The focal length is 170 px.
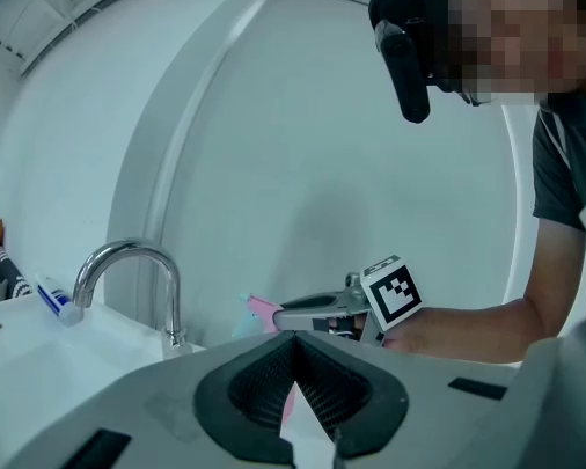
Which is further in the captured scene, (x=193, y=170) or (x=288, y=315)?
(x=193, y=170)

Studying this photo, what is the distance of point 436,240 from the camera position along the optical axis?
19.51 inches

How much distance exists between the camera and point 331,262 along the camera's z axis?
48.0 centimetres

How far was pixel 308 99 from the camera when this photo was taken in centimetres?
48.7

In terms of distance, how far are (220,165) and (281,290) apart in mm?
401

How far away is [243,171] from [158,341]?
50.1cm

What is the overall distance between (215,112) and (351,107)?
43.1 cm

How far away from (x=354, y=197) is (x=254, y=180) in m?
0.29

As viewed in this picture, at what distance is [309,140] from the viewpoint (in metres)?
0.48

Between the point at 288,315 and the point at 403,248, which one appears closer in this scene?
the point at 288,315

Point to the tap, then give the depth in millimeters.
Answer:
(173, 309), 236 millimeters

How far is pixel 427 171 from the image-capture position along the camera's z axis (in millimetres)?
500

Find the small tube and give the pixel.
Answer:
[52, 298]

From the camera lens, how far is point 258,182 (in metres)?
0.48

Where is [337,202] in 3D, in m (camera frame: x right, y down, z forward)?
(0.125, -0.092, 0.484)

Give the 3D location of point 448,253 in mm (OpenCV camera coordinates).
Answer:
(548, 56, 498)

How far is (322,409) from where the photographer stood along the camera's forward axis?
0.221 ft

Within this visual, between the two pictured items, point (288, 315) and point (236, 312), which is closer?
point (288, 315)

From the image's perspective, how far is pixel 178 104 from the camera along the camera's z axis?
39.9cm
